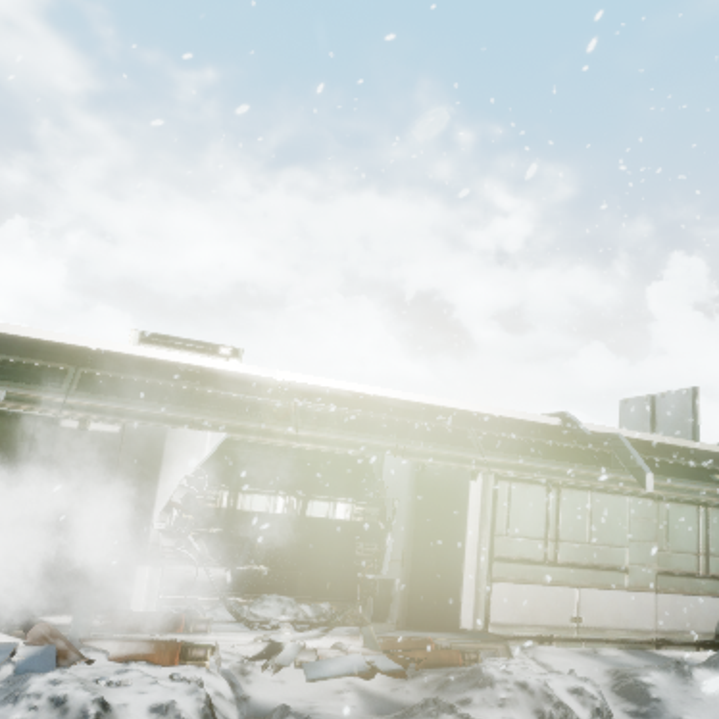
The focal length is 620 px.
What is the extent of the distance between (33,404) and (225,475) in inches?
350

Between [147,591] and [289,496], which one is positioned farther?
[289,496]

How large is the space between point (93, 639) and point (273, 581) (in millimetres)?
8478

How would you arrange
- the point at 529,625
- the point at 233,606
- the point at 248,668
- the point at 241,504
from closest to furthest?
the point at 248,668 < the point at 233,606 < the point at 529,625 < the point at 241,504

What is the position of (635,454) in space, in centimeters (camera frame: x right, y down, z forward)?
(579, 208, 1276)

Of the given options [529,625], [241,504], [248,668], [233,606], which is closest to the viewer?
[248,668]

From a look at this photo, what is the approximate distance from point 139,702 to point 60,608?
325cm

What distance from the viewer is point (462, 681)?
23.5 ft

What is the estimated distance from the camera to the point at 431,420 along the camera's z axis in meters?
13.1

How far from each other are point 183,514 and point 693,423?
16.3m

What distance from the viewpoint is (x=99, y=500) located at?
885cm

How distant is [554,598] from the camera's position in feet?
35.2

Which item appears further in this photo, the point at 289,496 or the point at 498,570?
the point at 289,496

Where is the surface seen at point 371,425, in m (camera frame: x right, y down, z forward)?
(0.31, 1.81, 15.80)

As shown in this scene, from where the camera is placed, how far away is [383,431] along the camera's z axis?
16.0 m

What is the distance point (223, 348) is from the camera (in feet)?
50.8

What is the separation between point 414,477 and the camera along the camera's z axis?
404 inches

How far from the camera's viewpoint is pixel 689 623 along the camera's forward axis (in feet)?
38.0

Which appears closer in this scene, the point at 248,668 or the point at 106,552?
the point at 248,668

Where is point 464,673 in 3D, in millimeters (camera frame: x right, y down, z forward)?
(1275, 3882, 7293)

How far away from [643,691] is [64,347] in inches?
439

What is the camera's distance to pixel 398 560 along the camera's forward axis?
9.70 metres

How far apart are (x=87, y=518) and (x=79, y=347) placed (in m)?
4.07
